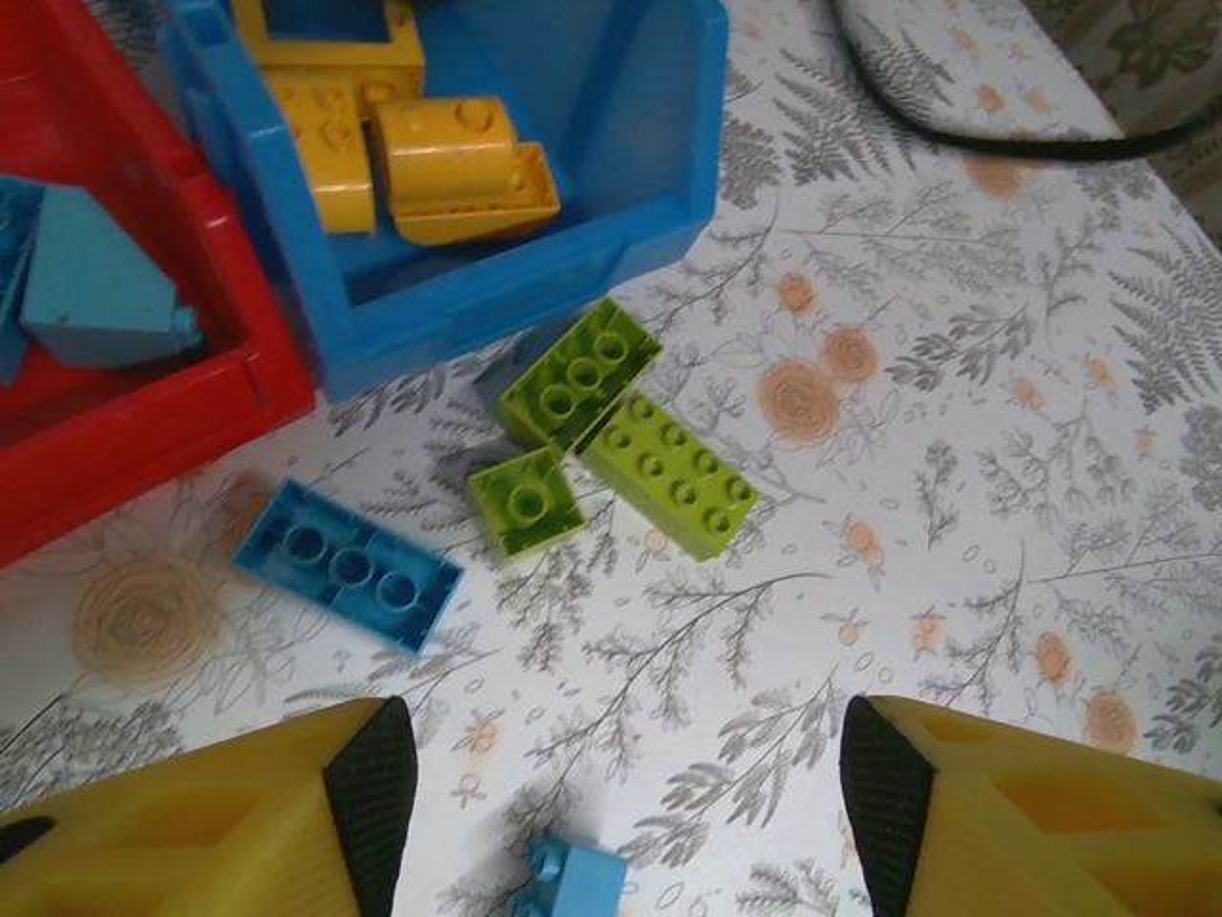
1. Sweeping your eyes across this photo in one direction, from which side, right or left, should you start so that the small green brick at 642,453 is seen before the blue brick at 316,549?
right
2. After spinning the image a half circle, would the blue brick at 316,549 lie right or left of centre?
right
